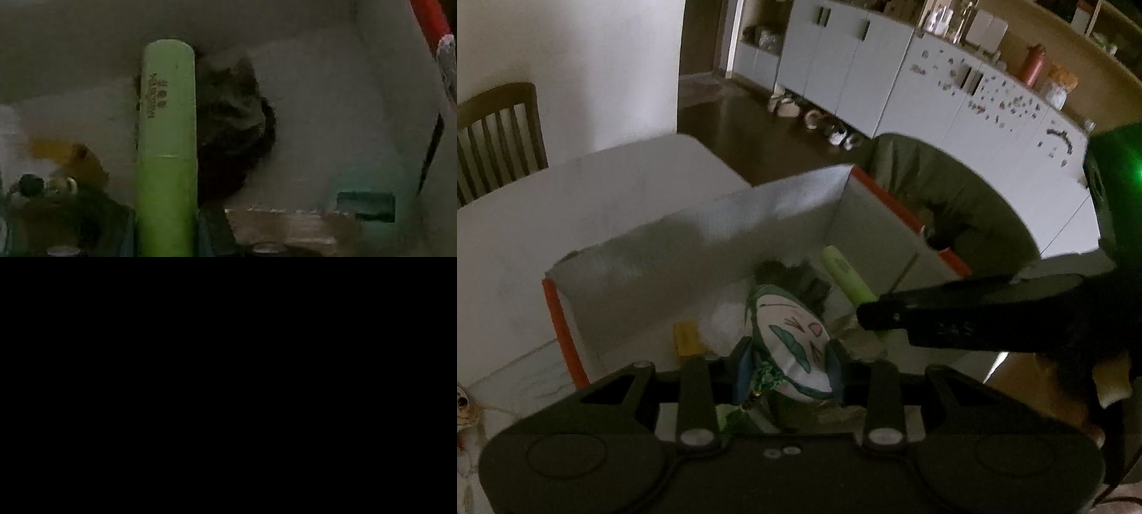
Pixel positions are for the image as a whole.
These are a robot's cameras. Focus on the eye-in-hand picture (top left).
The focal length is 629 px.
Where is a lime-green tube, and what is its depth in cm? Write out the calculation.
Position in the image: (165, 166)
Edges: (135, 174), (198, 174)
Size in the image = 198 − 135 = 63 px
True size ≈ 1.5 cm
Distance from the camera = focal length × true size / size in the image = 629 × 1.5 / 63 = 15.0 cm
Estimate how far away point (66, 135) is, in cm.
29.9
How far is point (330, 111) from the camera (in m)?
0.272
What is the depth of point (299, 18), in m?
0.287
